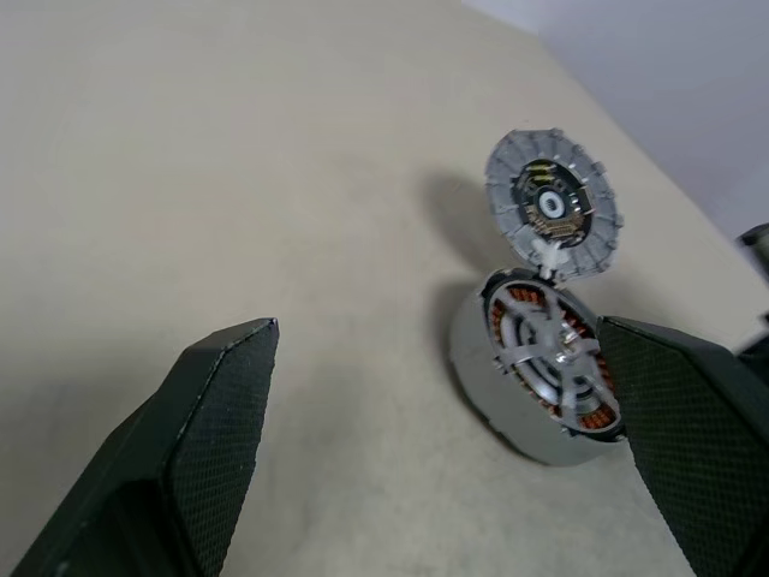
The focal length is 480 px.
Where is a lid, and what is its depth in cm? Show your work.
Location: (550, 197)
Edge pixels: (528, 131), (579, 277)
Apparent size = √((579 - 528)² + (277 - 131)²) = 155 px
Real size ≈ 8.3 cm
Distance from the camera = focal length · real size / apparent size = 480 · 8.3 / 155 = 25.7 cm
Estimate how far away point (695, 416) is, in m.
0.07
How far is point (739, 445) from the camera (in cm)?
6.2
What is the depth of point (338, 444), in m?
0.15
